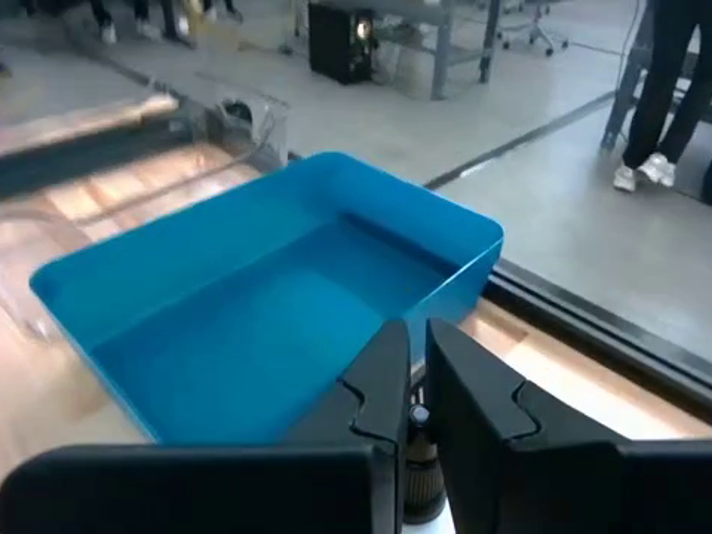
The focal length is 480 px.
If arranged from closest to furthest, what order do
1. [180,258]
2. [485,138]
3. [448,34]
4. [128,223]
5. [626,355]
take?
[626,355], [180,258], [128,223], [485,138], [448,34]

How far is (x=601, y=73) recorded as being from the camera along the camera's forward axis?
12.210ft

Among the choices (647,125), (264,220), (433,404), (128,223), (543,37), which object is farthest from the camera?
(543,37)

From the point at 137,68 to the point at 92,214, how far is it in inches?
140.53

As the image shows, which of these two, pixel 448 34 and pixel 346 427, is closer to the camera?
pixel 346 427

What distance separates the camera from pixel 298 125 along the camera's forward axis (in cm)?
277.9

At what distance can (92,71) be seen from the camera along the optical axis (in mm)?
3379

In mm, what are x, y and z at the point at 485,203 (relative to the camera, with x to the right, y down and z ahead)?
(593, -287, 2165)

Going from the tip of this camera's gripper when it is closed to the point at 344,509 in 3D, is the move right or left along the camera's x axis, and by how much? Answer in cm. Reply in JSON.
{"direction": "left", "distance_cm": 1.7}

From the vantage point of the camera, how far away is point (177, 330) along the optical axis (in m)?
0.346

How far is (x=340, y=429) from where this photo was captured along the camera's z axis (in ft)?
0.200

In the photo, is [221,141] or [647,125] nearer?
[221,141]

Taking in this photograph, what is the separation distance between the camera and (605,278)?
1763mm

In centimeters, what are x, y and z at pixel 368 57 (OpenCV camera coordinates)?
(9.1, -146.4, 334.1)

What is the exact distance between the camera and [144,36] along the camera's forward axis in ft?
13.481

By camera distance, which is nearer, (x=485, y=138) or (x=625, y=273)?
(x=625, y=273)

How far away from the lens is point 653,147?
217.8 cm

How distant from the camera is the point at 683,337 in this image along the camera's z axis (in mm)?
1531

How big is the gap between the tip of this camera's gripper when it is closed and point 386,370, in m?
0.033

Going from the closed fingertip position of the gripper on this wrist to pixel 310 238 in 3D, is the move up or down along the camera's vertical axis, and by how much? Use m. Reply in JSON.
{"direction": "up", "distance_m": 0.044}

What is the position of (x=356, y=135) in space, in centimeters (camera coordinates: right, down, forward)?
(0.7, -73.1, 268.0)

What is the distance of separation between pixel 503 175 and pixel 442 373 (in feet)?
8.080

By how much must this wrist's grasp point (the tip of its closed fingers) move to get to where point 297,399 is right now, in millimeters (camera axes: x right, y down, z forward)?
(-52, 64, 190)

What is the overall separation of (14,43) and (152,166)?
440.8 centimetres

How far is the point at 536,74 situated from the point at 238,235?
388.4cm

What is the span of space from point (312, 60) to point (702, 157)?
2576 mm

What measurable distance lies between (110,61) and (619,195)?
11.590ft
